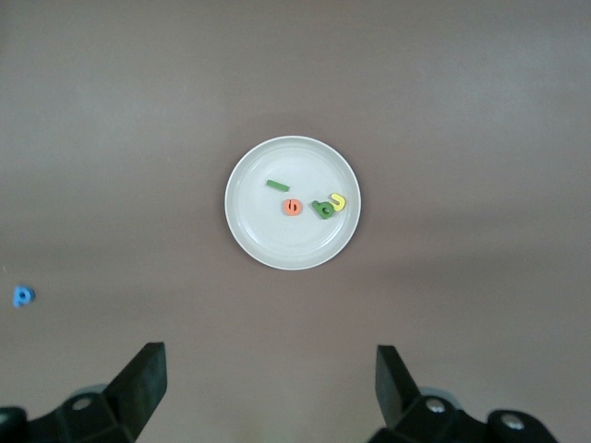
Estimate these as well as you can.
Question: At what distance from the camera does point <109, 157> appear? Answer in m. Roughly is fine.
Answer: It's roughly 0.53m from the lens.

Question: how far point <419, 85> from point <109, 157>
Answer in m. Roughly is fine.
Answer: Approximately 0.47m.

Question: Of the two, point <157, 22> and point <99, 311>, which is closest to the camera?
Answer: Point <157, 22> is in front.

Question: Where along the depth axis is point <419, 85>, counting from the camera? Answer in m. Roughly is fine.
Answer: It's roughly 0.51m from the lens.

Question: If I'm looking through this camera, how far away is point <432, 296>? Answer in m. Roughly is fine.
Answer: That's 0.58m.

